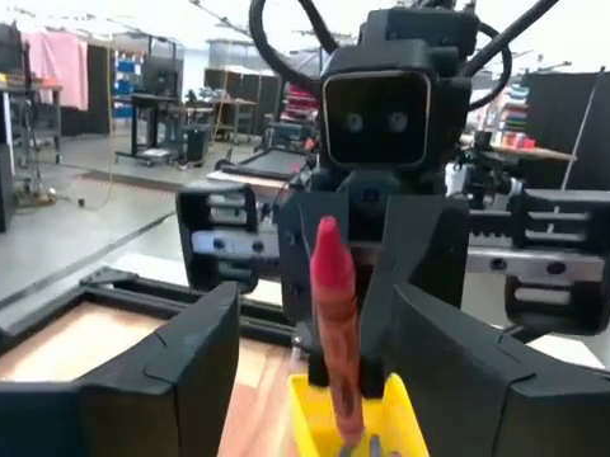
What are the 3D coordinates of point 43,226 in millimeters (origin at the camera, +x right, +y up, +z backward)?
(-2162, 16, -3270)

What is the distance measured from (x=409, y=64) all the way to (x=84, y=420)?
0.16m

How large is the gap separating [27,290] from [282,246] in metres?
2.69

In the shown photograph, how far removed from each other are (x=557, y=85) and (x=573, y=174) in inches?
31.09

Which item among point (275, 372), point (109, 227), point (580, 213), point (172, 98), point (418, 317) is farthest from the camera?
point (172, 98)

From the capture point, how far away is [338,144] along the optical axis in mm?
183

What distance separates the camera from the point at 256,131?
18.351 feet

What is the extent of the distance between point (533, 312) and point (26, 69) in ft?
15.34

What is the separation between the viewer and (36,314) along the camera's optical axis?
19.31 inches

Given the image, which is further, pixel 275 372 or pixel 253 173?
pixel 253 173

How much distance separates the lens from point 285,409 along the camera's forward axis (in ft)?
1.39

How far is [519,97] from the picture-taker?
370.3 centimetres

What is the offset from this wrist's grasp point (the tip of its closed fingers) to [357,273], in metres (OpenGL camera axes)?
(0.019, 0.000, -0.071)

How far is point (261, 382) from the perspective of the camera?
45.8cm

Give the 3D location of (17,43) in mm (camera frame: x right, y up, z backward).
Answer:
(-2610, 1679, -3567)

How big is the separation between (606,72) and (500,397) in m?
4.34

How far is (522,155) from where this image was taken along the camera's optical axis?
3.38 metres

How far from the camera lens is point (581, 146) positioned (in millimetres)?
3526

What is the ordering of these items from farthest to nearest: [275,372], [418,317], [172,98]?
[172,98] → [275,372] → [418,317]

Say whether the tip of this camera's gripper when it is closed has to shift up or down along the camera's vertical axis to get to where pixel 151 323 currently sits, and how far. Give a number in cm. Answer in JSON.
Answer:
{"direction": "down", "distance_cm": 10.8}

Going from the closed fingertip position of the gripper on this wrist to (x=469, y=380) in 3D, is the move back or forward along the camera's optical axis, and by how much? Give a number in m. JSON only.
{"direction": "back", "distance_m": 0.040}

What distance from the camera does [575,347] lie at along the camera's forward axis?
62.9cm

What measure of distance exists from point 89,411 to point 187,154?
5665 millimetres

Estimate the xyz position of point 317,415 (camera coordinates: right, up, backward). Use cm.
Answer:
(1.1, -18.0, -39.3)

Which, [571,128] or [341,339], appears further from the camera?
[571,128]

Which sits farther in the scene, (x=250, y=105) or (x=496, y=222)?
(x=250, y=105)

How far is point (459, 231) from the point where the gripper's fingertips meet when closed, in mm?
71
